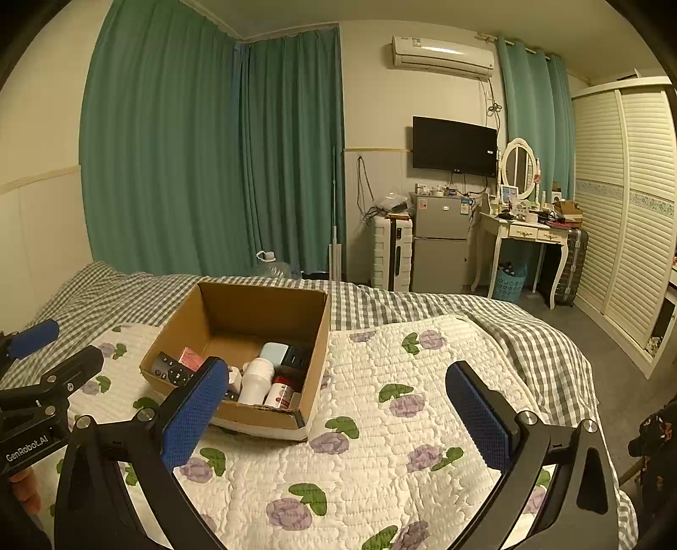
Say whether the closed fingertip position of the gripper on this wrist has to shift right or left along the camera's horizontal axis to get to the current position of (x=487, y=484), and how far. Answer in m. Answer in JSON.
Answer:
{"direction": "right", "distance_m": 0.144}

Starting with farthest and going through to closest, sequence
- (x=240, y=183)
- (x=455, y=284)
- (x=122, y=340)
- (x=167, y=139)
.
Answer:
(x=240, y=183)
(x=455, y=284)
(x=167, y=139)
(x=122, y=340)

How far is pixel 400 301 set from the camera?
0.55 metres

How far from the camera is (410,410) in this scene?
1.036 feet

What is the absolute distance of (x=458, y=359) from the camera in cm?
36.6

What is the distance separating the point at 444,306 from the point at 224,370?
512 mm

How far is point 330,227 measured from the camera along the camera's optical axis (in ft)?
7.48

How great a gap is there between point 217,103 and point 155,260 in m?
1.34

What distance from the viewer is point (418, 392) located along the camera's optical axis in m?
0.34

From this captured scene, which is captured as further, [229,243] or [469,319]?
[229,243]

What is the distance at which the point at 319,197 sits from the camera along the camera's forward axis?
2.19 meters

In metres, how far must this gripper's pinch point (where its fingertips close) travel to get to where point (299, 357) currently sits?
0.26

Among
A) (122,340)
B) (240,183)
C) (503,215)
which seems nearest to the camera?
(122,340)

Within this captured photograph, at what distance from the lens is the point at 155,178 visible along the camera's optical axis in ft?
3.65

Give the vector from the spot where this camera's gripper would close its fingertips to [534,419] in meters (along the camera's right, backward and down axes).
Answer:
(0.060, 0.073, 0.006)

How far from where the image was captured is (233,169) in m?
1.98

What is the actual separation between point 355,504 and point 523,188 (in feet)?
7.99

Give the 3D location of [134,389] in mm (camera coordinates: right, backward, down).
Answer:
(-340, -309, 175)

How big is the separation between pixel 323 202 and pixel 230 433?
2122 millimetres

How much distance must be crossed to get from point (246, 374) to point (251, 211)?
7.129ft

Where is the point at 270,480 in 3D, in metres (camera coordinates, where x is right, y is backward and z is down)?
(-0.078, -0.230, 0.224)

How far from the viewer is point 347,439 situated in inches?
11.29

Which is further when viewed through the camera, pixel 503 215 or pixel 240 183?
pixel 240 183

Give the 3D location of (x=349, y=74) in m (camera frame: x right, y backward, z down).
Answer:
(0.091, -1.704, -1.800)

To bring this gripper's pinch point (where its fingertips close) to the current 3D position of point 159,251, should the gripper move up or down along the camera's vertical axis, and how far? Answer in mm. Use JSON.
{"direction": "up", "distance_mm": 225}

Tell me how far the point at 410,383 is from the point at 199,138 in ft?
6.28

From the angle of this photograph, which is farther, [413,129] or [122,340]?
[413,129]
